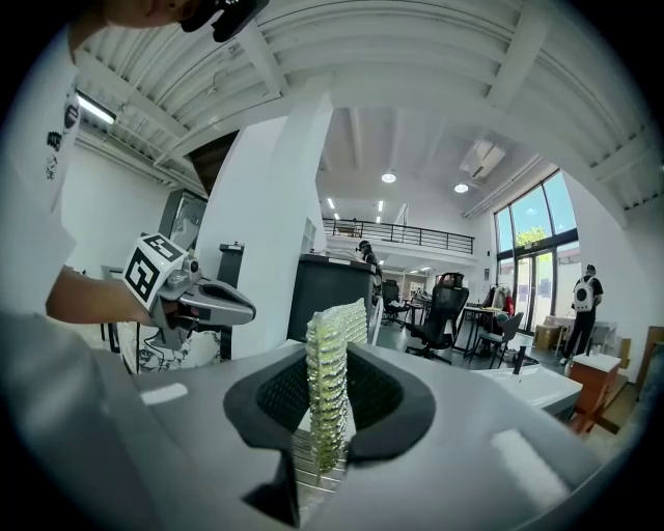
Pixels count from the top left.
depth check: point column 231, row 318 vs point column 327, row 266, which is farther That would be point column 327, row 266.
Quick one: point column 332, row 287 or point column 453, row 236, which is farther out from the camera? It's point column 453, row 236.
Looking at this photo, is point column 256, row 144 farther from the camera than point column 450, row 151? no
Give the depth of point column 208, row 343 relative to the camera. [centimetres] It's about 61.2 cm away.
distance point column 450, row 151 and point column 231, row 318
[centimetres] It's about 612.3 cm.
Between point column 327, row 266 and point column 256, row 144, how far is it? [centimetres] Roughly 139.6 cm.
